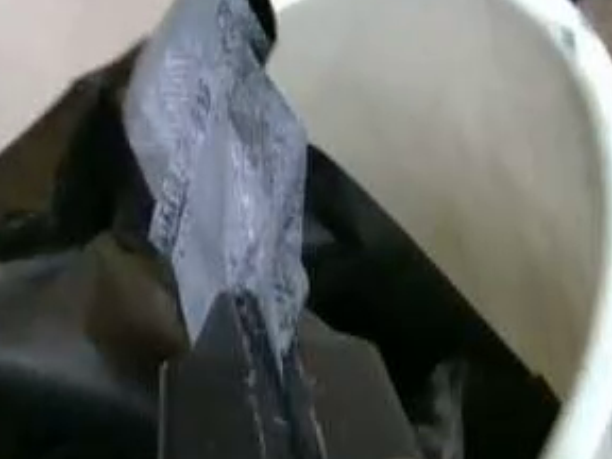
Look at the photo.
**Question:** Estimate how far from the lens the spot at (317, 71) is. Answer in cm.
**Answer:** 32.7 cm

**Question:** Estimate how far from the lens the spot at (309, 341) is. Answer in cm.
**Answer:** 12.1 cm

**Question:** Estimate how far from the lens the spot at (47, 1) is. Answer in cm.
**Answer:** 53.9 cm

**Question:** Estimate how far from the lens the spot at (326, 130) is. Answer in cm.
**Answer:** 33.8 cm

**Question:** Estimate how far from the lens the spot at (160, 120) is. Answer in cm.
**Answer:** 13.3 cm

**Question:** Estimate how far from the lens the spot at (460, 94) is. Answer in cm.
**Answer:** 29.0 cm

